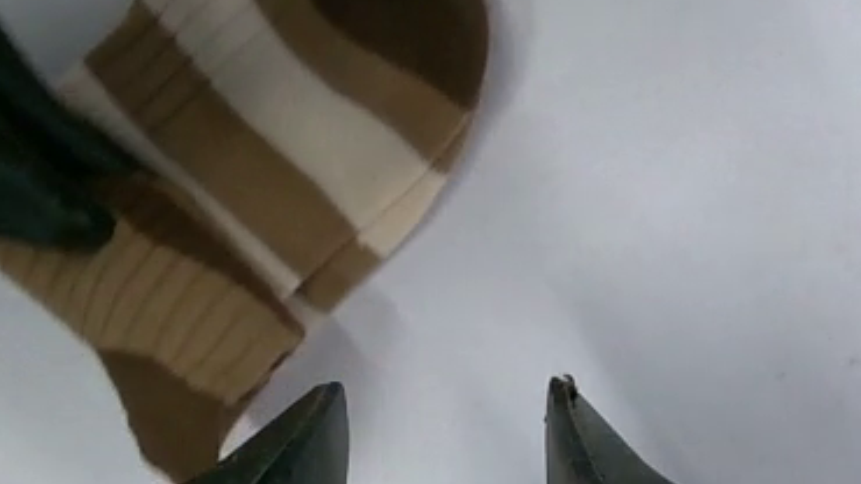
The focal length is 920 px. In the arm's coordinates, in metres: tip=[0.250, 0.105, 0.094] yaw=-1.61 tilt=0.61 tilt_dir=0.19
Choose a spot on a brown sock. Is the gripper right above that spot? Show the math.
Brown sock: at (287, 77)
Where the gripper would land: (509, 271)
Gap right in the image ≈ -0.054 m
Gap up in the image ≈ 0.047 m
Image right, in the arm's axes = (cos(yaw), sin(yaw)) = (cos(-1.61), sin(-1.61)) = (-0.039, -0.999)
Image up, in the arm's axes = (-sin(yaw), cos(yaw)) = (0.999, -0.039)
Move = gap right × image right + gap up × image up = -0.054 × (-0.039, -0.999) + 0.047 × (0.999, -0.039) = (0.049, 0.052) m
Goal = tip + move = (0.250, 0.105) + (0.049, 0.052) = (0.299, 0.157) m
Length of the move = √(0.049² + 0.052²) = 0.071 m
Lined up (within 0.02 m)? 0.071 ≥ 0.02, so no
